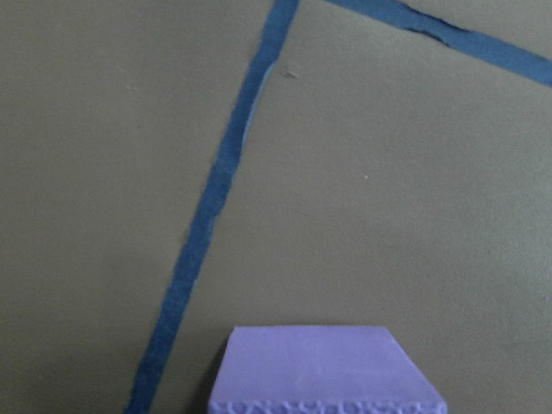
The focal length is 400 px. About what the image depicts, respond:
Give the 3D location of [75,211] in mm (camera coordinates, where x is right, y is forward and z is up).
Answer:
(-80, 162, -2)

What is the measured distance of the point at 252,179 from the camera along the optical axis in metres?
0.16

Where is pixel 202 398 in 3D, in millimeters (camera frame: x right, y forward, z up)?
(-30, 164, -77)

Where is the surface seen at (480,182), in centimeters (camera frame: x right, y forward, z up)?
(8.3, 16.4, 1.0)

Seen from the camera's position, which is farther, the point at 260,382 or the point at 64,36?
the point at 64,36

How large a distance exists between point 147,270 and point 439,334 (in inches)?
4.77

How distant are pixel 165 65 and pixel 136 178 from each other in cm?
4.6

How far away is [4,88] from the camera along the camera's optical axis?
16.0 centimetres

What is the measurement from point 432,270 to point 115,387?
0.448ft

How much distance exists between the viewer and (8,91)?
6.31 inches

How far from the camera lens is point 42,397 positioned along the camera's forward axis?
16.3 centimetres

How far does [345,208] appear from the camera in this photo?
163mm

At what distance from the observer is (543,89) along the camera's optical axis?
0.16 m

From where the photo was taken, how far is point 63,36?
0.16 meters

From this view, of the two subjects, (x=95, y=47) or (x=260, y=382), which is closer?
(x=260, y=382)

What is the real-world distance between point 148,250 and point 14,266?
0.176ft

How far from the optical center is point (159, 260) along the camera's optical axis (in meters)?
0.16

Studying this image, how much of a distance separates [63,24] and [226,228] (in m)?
0.10

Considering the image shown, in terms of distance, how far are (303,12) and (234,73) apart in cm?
3.7

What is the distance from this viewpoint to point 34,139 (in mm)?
161

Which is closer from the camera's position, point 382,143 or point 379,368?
point 379,368
